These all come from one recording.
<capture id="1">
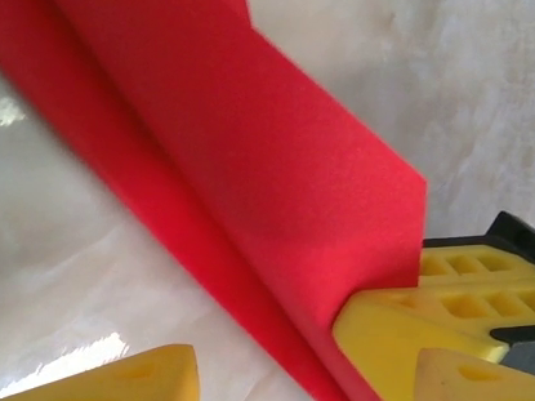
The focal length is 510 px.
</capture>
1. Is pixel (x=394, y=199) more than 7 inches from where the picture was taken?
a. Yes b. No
b. No
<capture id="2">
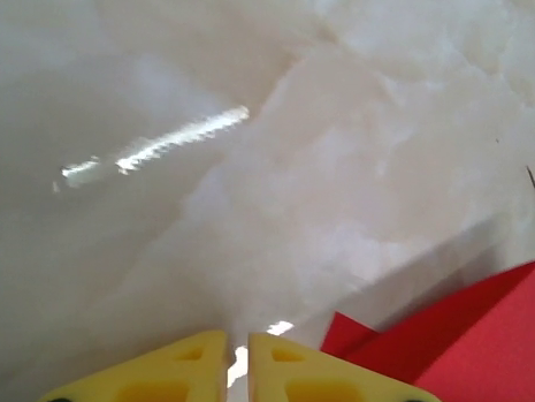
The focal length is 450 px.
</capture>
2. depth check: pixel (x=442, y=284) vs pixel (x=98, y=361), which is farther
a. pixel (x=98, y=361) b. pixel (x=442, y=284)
b. pixel (x=442, y=284)
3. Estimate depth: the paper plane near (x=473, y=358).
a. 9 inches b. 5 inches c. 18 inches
b. 5 inches
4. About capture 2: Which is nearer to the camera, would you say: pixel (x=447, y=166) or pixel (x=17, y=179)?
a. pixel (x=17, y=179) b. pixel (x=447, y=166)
a. pixel (x=17, y=179)
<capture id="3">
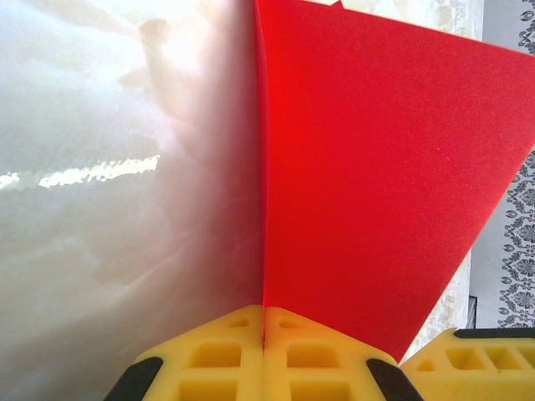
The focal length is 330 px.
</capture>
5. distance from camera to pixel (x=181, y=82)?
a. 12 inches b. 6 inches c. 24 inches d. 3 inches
d. 3 inches
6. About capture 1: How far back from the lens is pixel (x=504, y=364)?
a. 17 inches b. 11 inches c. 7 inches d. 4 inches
d. 4 inches
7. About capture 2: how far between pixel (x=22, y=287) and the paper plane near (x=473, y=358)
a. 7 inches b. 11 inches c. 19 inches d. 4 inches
d. 4 inches
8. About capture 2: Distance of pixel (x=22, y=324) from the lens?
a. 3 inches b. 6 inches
a. 3 inches
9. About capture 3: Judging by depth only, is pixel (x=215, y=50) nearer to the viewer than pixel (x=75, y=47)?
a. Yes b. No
b. No
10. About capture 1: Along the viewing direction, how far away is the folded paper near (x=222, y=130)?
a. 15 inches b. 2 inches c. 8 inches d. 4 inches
d. 4 inches
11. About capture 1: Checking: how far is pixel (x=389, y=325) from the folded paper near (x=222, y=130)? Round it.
2 inches.
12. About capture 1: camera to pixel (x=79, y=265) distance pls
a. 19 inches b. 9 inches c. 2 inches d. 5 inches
d. 5 inches
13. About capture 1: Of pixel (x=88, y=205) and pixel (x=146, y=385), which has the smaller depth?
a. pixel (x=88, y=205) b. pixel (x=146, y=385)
b. pixel (x=146, y=385)
